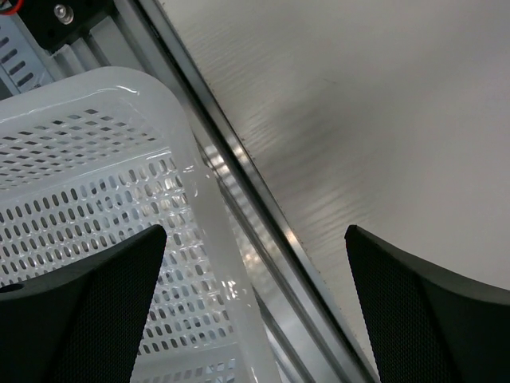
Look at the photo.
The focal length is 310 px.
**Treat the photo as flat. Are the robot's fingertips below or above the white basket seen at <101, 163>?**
The robot's fingertips appear below the white basket seen at <101, 163> in the photo.

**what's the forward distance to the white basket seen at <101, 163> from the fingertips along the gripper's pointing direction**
Roughly 0.106 metres.

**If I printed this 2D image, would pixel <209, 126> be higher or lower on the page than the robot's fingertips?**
Pixel <209, 126> is higher in the 2D image.

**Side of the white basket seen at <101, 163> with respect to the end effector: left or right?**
Looks like left.

